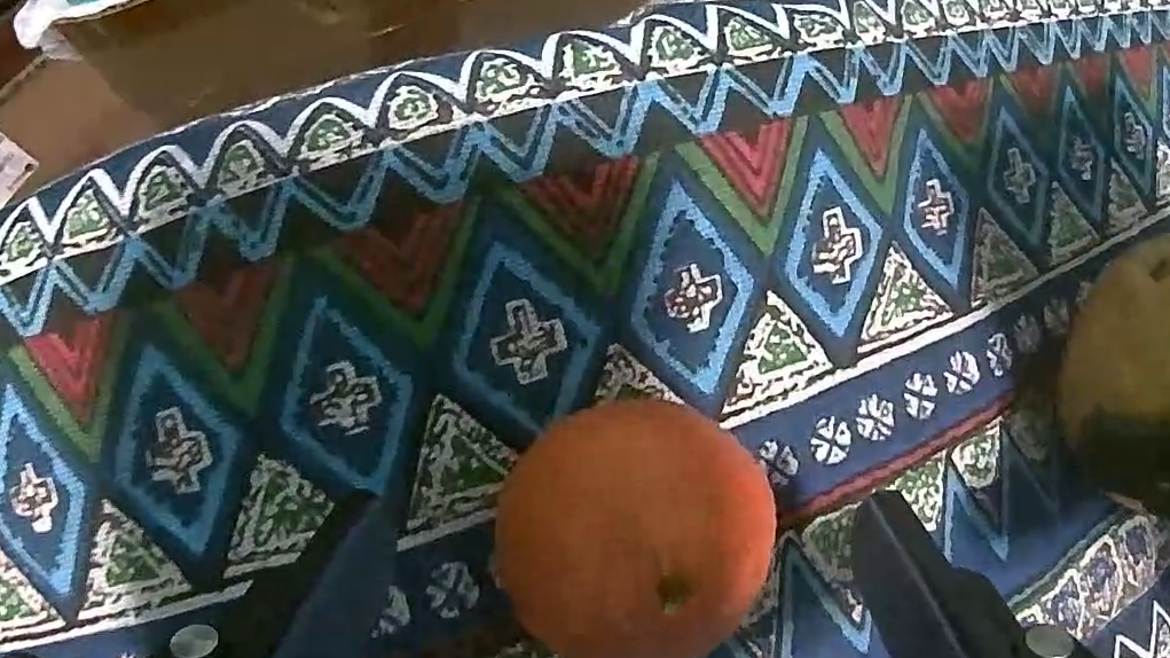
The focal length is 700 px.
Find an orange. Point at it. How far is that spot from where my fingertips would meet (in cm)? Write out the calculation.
Where the fingertips would meet: at (618, 492), depth ≈ 13.1 cm
Orange: at (634, 516), depth ≈ 9.8 cm
Ahead = object depth − fingertip depth = 9.8 − 13.1 = -3.3 cm
Right of the fingertips ≈ 0.2 cm
Down from the fingertips ≈ -0.5 cm
Total distance = √(ahead² + right² + down²) = √((-3.3)² + 0.2² + (-0.5)²) = 3.3 cm
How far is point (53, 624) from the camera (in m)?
0.096
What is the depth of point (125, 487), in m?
0.108
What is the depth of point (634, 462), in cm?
10.3
